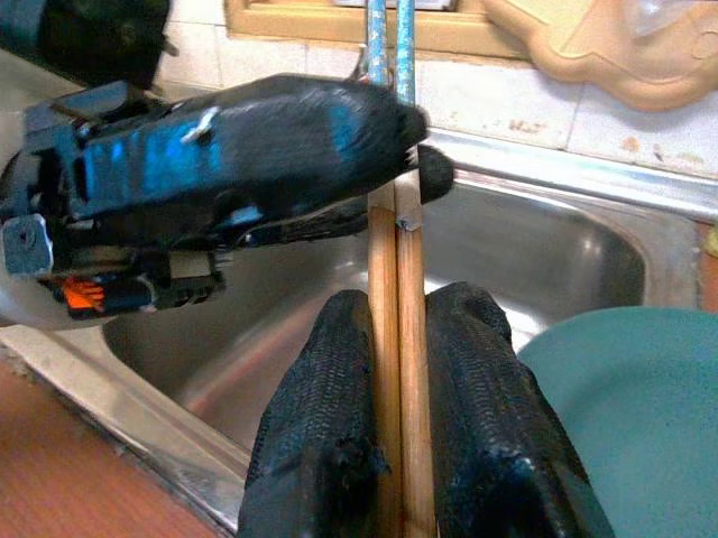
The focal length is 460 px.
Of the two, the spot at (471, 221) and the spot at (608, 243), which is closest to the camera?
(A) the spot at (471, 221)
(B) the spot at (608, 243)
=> (B)
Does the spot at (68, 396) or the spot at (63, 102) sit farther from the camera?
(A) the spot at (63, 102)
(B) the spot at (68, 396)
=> (B)
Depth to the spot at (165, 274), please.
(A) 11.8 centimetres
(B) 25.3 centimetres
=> (A)
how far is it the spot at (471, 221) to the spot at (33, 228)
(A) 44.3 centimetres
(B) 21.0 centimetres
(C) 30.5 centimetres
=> (A)
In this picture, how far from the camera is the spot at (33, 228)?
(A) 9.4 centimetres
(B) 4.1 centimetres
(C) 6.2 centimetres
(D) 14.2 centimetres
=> (A)
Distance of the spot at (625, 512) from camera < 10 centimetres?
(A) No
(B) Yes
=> (A)
